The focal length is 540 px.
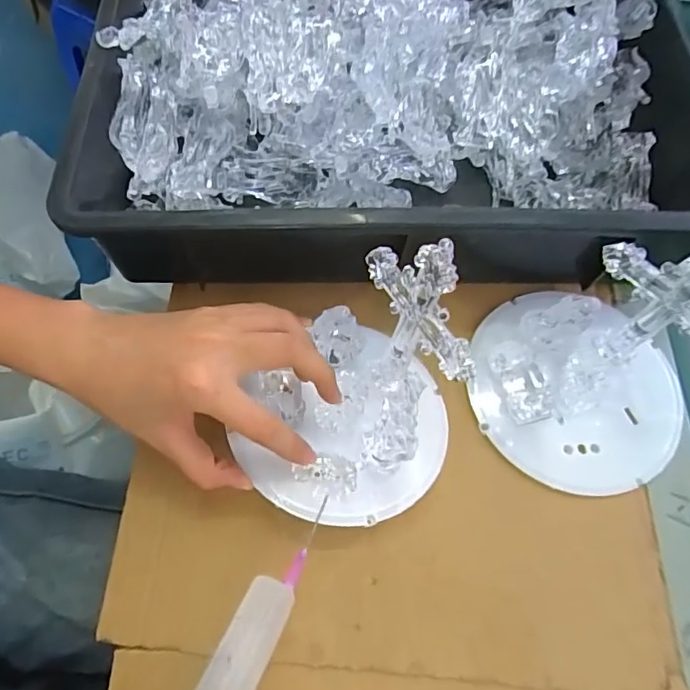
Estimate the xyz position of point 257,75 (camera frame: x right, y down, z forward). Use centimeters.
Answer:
(-6.1, -18.8, 35.7)

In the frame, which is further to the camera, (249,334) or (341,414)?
(341,414)

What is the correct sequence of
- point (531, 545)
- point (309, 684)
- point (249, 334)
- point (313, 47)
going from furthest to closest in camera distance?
point (313, 47)
point (531, 545)
point (309, 684)
point (249, 334)

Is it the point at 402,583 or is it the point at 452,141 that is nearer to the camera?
the point at 402,583

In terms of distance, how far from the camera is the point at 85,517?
408 millimetres

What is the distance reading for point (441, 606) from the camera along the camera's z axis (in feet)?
1.037

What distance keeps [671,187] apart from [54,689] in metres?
0.580

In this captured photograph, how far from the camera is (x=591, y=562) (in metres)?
0.332

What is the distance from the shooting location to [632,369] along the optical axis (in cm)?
36.5

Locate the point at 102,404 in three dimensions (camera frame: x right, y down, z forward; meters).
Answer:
(-0.123, 0.030, 0.266)

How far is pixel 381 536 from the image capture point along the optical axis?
0.325m

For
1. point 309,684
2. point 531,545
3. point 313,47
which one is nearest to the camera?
point 309,684

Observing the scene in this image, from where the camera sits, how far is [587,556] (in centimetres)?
33.3

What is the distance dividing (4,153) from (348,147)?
3.753 feet

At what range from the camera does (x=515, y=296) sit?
0.386 m

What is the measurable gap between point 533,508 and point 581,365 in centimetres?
9.1

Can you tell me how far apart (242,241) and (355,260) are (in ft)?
0.254

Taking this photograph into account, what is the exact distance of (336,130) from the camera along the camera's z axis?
0.376 metres

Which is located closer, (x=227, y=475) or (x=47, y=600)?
(x=227, y=475)

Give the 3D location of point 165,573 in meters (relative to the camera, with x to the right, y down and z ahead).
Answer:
(-0.103, 0.128, 0.308)

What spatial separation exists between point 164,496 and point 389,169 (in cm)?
26.6

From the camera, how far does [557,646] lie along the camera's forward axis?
1.031 ft

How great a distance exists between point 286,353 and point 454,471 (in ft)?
0.473
